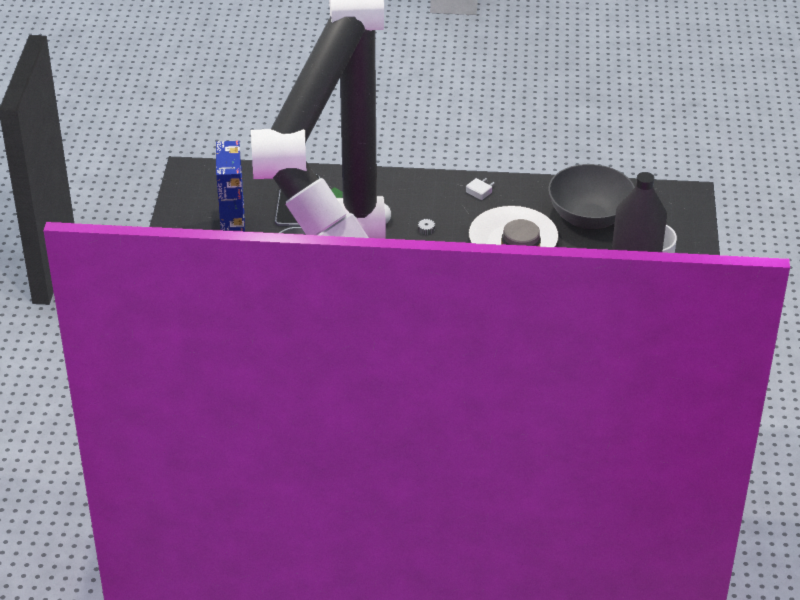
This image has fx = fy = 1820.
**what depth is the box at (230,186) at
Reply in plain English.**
3.31 m.

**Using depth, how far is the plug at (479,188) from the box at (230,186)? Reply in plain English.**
roughly 0.51 m

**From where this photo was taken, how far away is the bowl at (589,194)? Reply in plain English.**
Somewhere near 3.53 m.

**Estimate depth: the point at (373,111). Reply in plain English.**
Around 3.05 m.

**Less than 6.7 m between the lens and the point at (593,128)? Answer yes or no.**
Yes

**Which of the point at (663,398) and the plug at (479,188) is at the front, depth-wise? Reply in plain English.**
The point at (663,398), I think.

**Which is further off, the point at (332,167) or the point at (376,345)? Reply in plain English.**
It's the point at (332,167).

